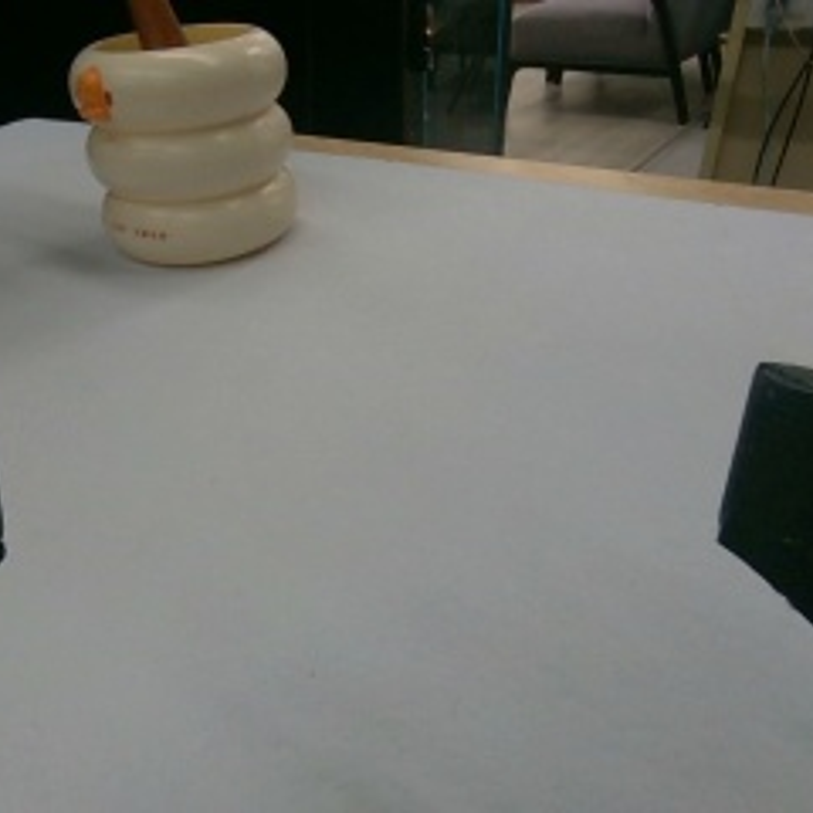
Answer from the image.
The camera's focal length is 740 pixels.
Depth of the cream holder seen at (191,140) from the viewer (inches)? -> The depth is 13.2 in.
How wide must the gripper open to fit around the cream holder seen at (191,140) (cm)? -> Best guess: 9.8 cm.
